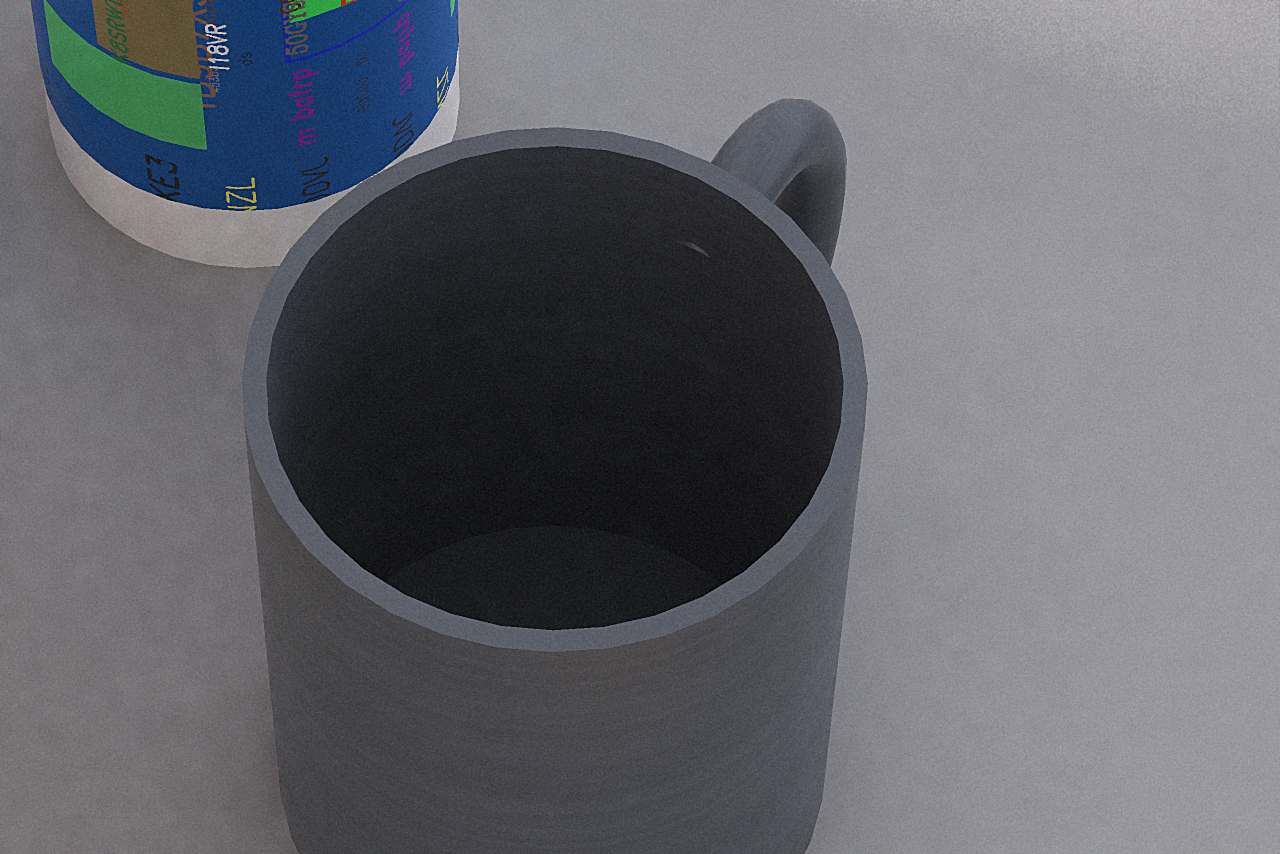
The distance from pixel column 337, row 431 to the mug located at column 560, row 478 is 5 centimetres.
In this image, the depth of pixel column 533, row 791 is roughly 58 centimetres.
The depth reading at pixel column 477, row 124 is 71 centimetres.
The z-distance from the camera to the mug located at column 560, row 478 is 66 centimetres.
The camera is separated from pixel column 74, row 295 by 69 centimetres.
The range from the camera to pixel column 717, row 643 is 56 centimetres.
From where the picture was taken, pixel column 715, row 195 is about 59 centimetres away.
